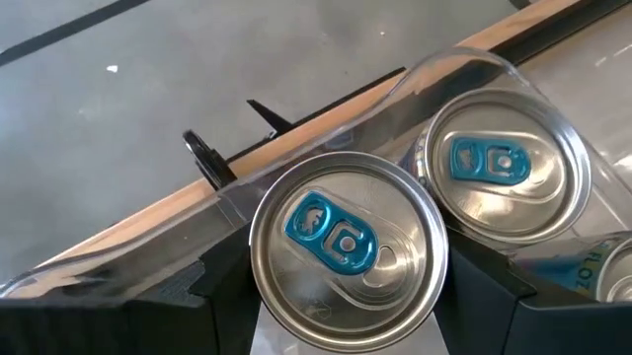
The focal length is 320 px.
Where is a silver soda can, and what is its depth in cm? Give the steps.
Pixel: (497, 157)
Opposite edges: (448, 103), (564, 229)
Apparent size = √((564 - 448)² + (229 - 103)²) = 171 px
Actual size ≈ 4.7 cm
Depth = focal length × actual size / apparent size = 320 × 4.7 / 171 = 8.8 cm
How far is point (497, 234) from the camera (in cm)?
8.4
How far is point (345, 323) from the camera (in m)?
0.08
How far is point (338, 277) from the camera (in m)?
0.08
